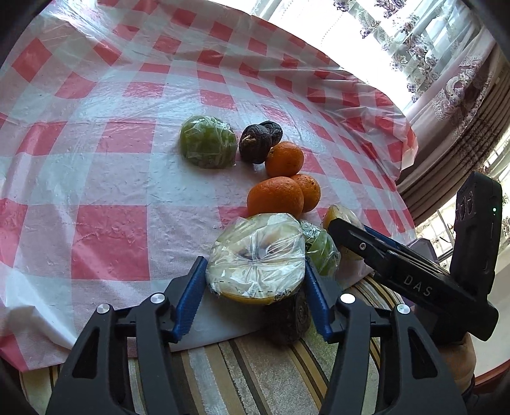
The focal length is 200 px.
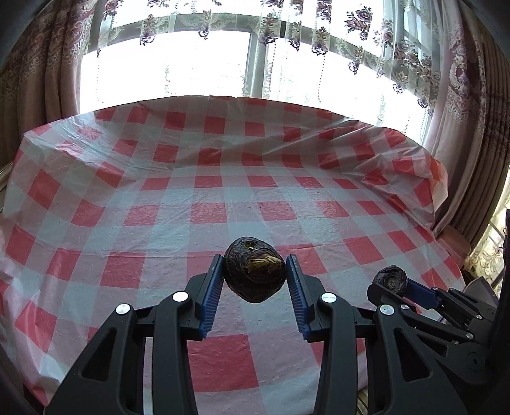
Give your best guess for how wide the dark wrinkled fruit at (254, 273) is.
~4.0 cm
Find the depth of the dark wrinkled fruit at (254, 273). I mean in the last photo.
~10.4 cm
